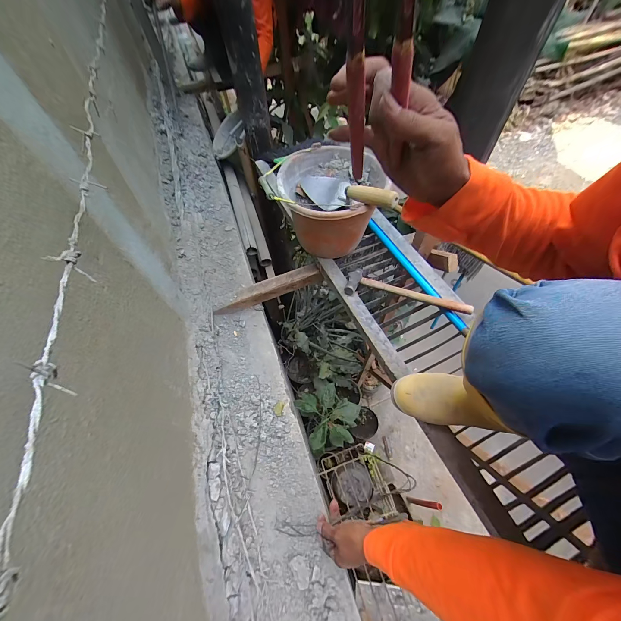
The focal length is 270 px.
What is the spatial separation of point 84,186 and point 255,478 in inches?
22.59

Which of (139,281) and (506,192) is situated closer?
(506,192)

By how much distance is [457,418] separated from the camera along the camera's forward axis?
502 mm

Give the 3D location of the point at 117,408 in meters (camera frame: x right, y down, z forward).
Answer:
(-0.216, 0.109, 0.301)

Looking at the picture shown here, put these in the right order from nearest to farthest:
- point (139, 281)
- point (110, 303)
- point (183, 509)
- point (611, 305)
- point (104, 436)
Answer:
point (611, 305)
point (104, 436)
point (110, 303)
point (183, 509)
point (139, 281)

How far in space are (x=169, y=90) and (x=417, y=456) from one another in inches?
118.54

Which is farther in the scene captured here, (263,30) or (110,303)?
(263,30)

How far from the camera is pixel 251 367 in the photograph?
723 mm

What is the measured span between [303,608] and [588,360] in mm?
601

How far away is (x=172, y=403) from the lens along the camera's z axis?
45.1 centimetres

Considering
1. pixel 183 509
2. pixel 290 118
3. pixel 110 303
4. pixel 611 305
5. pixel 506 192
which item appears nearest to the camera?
pixel 611 305

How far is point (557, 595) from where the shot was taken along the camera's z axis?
0.23 meters

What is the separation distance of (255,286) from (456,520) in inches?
91.97

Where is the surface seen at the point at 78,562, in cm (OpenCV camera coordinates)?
(-17.4, 18.8, 20.2)

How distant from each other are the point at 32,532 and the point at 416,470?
2.61 meters

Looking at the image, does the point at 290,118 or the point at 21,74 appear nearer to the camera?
the point at 21,74

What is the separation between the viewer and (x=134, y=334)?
0.39 m

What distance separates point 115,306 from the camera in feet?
1.20

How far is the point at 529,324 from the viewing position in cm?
19.4

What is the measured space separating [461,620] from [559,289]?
356mm

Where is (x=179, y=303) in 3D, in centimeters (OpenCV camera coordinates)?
(-30.8, -1.6, 63.3)

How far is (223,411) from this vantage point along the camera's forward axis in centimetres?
58.9

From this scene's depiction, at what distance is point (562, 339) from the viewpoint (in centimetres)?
17.9
